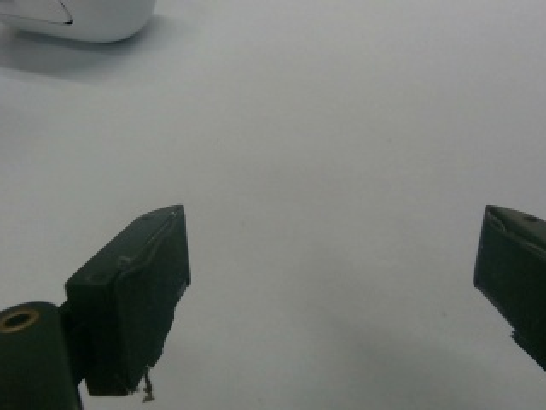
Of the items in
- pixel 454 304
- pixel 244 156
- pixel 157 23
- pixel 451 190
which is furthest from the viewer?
pixel 157 23

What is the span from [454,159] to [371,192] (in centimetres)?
5.1

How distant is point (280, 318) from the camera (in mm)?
145

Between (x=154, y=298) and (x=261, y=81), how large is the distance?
0.187 metres

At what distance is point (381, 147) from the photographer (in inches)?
7.67

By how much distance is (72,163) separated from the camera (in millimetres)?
204

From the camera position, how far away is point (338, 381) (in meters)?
0.129

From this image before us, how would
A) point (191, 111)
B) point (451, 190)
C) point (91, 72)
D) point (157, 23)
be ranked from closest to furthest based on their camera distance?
point (451, 190)
point (191, 111)
point (91, 72)
point (157, 23)

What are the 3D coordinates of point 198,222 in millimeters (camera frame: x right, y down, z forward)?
(-34, 8, 174)

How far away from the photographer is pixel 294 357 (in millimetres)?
135

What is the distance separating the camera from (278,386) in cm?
13.0

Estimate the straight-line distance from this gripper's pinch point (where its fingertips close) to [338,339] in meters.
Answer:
0.052

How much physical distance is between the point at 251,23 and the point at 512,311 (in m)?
0.271

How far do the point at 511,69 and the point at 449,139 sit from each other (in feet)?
0.284

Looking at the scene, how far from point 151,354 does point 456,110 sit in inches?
8.07

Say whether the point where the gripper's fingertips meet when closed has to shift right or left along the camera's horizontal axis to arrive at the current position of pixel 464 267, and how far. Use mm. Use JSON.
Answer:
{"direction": "right", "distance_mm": 64}

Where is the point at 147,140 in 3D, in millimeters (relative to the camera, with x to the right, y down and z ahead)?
(-69, -35, 210)

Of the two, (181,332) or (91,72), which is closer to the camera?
(181,332)

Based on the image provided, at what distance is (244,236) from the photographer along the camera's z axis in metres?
0.168

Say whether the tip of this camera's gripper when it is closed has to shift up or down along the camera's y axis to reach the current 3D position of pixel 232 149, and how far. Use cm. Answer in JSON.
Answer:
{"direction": "up", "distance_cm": 3.6}

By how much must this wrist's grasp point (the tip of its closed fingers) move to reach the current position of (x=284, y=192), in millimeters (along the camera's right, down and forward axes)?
(-11, -13, 70)

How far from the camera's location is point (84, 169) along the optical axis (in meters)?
0.200

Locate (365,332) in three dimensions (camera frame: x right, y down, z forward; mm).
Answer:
(35, 48, 138)

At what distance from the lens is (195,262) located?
162 millimetres

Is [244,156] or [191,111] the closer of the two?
[244,156]

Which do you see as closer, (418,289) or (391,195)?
(418,289)

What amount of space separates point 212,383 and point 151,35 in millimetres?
249
